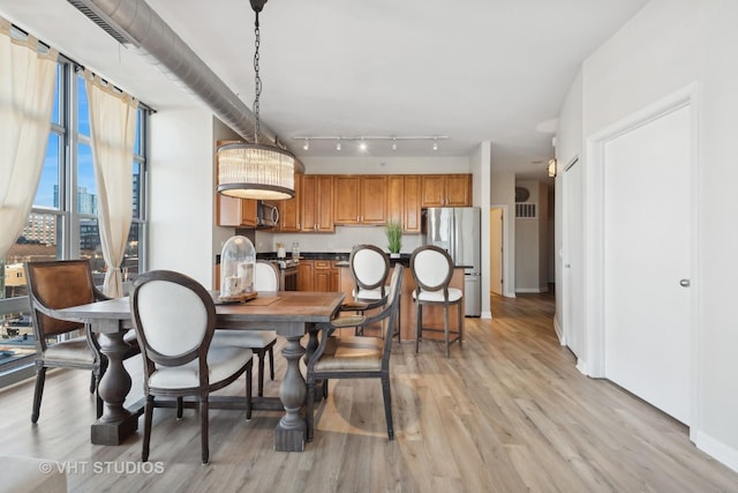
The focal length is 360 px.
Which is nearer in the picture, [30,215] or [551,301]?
[30,215]

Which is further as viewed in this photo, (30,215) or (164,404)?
(30,215)

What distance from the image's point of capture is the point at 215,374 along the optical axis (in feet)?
6.15

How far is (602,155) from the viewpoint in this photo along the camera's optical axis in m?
3.06

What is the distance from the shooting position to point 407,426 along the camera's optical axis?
2.23 meters

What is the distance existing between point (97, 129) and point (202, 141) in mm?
1134

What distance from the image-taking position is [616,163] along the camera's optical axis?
115 inches

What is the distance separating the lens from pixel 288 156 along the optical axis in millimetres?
2475

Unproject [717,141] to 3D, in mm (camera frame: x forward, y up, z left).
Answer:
(1942, 569, -1890)

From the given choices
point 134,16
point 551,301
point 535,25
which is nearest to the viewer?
point 134,16

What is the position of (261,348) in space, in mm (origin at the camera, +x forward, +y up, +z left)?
(2404, -681, 723)

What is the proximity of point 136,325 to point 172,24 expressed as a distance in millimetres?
2267

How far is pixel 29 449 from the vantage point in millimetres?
1964

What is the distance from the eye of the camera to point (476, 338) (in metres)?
4.36

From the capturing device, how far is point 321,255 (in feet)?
22.1

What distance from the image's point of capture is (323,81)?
12.0 feet

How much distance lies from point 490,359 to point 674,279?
169 centimetres

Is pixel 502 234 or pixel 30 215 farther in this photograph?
pixel 502 234

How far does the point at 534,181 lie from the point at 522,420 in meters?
7.54

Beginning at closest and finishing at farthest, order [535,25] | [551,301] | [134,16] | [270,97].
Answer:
[134,16]
[535,25]
[270,97]
[551,301]

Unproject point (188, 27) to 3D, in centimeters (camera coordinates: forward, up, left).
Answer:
(272, 167, 137)

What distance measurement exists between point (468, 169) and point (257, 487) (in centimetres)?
611

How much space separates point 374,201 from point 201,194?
3.03 m
